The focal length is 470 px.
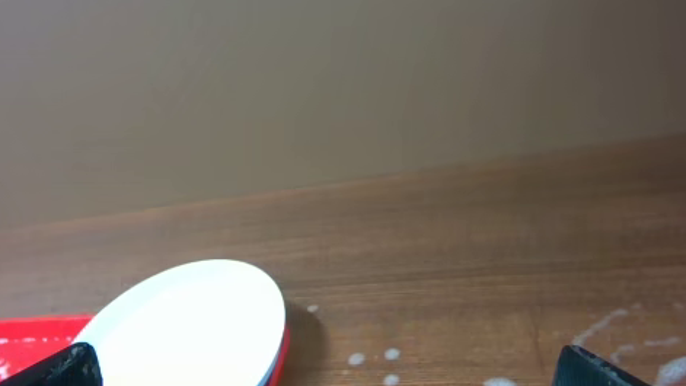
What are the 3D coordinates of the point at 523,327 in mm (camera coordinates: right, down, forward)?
(132, 98, 349)

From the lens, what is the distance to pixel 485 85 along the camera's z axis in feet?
1.88

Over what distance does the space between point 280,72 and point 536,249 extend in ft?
1.18

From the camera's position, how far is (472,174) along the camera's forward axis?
58.9cm

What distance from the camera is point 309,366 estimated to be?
1.155 feet

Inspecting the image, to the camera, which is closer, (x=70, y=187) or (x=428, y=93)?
(x=428, y=93)

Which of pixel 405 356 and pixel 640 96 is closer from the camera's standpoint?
pixel 405 356

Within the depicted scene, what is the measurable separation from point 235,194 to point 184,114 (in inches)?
5.10

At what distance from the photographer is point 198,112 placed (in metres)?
0.62

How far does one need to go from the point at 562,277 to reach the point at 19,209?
0.76 metres

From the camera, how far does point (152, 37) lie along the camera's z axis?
0.58 metres

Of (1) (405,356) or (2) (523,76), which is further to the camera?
(2) (523,76)

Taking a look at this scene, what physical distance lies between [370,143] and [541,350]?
351 mm

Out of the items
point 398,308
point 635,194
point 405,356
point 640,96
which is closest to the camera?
point 405,356

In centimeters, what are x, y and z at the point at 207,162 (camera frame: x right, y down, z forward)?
(-18.8, -4.2, 64.8)

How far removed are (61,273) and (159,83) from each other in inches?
10.44

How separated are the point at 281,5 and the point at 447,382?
442mm

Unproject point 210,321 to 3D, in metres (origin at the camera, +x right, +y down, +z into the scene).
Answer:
(-0.114, 0.110, 0.400)

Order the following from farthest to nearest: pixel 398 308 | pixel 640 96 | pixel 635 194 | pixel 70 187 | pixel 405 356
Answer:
pixel 70 187, pixel 640 96, pixel 635 194, pixel 398 308, pixel 405 356

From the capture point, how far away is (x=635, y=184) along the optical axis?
1.631 ft

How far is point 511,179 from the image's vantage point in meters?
0.56

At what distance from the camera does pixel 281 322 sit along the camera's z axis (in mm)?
346

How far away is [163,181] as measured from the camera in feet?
2.19
